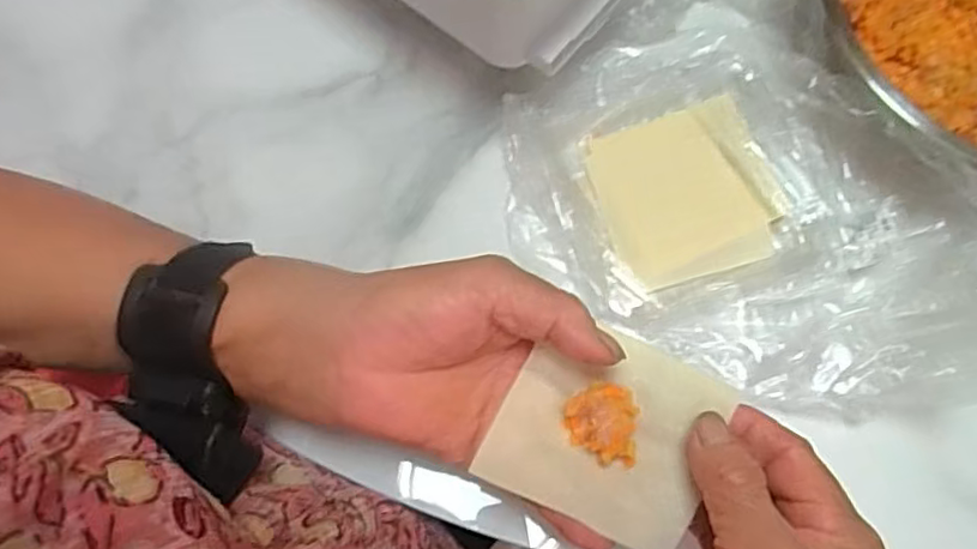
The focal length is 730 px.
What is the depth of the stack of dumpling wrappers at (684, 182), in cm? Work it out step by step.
Edge pixels: (601, 227), (769, 170)
Physical size ≈ 9.8 cm
Size in pixels = √((769 - 601)² + (227 - 170)²) = 177 px
Depth = focal length · physical size / size in pixels = 730 · 9.8 / 177 = 40.4 cm
